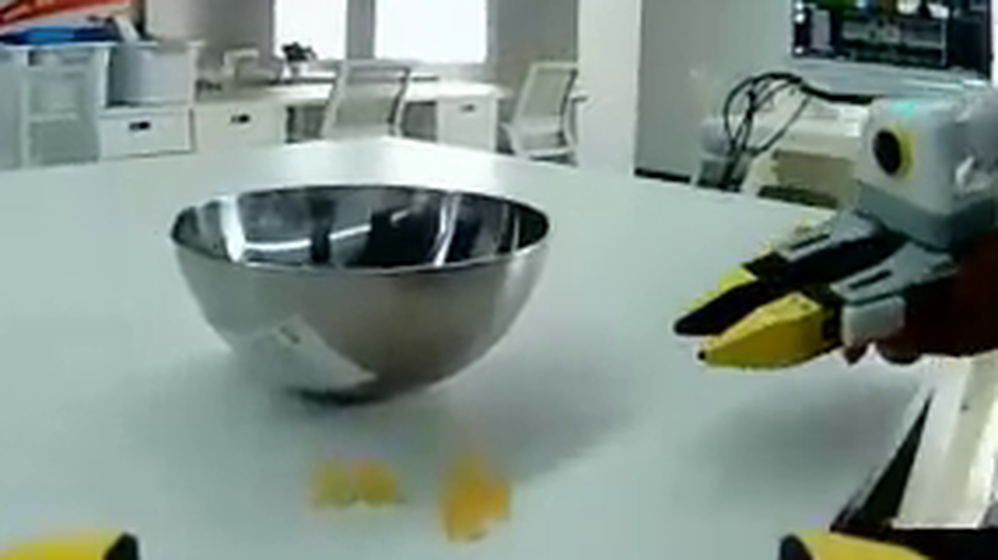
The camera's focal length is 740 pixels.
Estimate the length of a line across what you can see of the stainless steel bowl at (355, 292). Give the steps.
Physical span ≈ 15.5 cm
Edges: (194, 292), (530, 292)
Apparent span = 530 − 194 = 336 px
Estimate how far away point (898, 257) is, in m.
0.32
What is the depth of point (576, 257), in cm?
66.1
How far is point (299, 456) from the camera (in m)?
0.31
